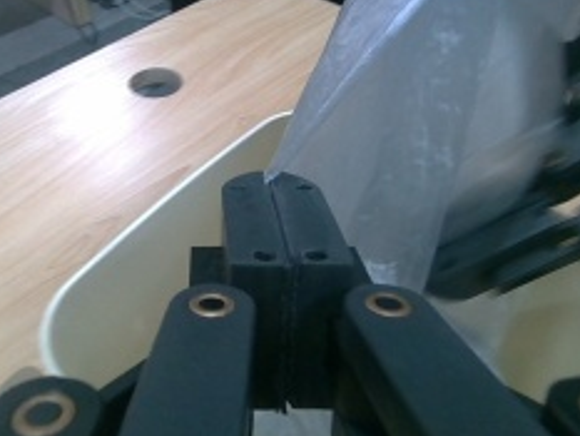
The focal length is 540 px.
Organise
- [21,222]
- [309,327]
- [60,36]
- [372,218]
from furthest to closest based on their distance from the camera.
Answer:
1. [60,36]
2. [21,222]
3. [372,218]
4. [309,327]

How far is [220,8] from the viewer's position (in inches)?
23.13

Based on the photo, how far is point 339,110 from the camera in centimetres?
12.6

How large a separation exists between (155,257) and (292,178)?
0.323 ft

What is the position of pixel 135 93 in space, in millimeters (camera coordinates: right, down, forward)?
(-140, -113, 471)

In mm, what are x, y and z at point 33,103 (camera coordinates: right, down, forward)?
(-226, -100, 445)

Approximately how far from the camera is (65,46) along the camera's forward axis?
1.523 metres

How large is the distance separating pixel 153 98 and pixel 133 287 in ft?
1.016

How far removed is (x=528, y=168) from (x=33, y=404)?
0.447ft

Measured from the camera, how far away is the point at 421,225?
0.135 meters

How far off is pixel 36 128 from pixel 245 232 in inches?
15.71

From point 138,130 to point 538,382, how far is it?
1.076 ft

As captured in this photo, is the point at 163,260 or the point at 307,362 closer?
the point at 307,362

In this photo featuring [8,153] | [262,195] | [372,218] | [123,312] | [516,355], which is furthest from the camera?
[8,153]

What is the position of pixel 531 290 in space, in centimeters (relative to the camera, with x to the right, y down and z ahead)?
(10.0, 3.0, 24.6)

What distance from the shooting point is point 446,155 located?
0.433ft

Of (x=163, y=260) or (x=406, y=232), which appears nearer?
(x=406, y=232)

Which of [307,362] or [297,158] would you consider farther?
[297,158]

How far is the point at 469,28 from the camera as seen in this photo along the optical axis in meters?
0.124

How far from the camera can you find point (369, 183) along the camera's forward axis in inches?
5.17

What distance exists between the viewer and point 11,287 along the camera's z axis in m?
0.321

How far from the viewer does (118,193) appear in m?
0.386

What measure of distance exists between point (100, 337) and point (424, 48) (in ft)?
0.460
